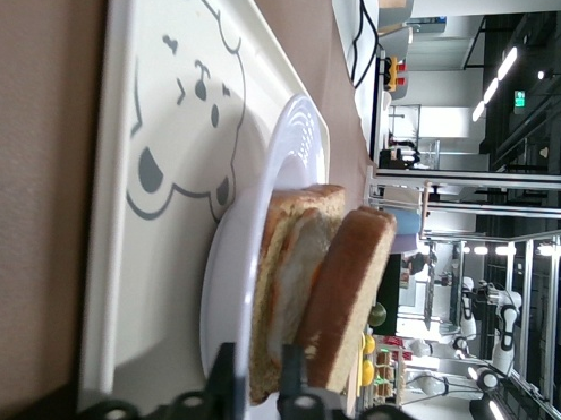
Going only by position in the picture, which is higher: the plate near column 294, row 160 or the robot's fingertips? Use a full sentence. The plate near column 294, row 160 is higher in the picture.
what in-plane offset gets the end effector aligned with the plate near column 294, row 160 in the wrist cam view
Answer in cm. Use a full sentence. In its own frame, the gripper should go toward the plate near column 294, row 160 by 1.3 cm right and 8.7 cm up.
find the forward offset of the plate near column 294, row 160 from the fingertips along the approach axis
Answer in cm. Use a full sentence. Ignoring sideways offset, the plate near column 294, row 160 is ahead of the fingertips along the approach axis by 7.1 cm.
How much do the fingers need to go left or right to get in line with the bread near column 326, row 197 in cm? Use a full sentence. Seen from the wrist camera, the bread near column 326, row 197 is offset from the fingertips by 3.0 cm right.
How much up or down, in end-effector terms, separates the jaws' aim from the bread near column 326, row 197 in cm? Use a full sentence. In the wrist view, the vertical jog that puts the tool tip in line with the bread near column 326, row 197 is 6.7 cm up.
